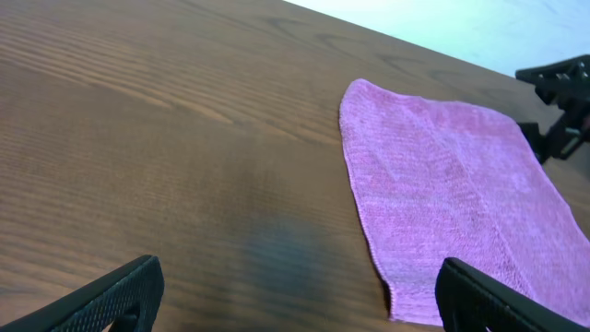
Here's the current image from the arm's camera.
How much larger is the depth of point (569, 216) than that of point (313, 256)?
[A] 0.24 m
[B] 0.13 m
B
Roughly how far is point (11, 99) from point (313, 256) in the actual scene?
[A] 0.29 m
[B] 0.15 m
A
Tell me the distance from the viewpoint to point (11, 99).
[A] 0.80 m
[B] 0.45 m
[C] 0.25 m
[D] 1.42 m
C
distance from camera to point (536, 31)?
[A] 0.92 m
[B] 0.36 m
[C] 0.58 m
C
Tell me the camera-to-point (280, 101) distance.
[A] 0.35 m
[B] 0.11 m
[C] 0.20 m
A
